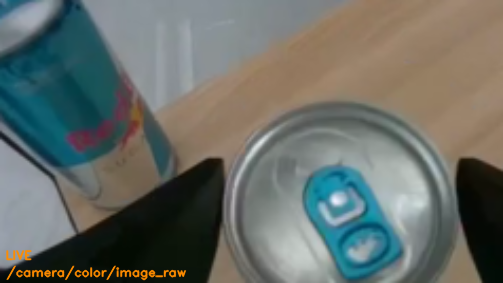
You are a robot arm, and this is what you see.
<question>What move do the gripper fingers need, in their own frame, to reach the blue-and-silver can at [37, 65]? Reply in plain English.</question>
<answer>In the end effector's own frame, reaching the blue-and-silver can at [37, 65] takes a move of 93 mm left, 14 mm up and 45 mm forward.</answer>
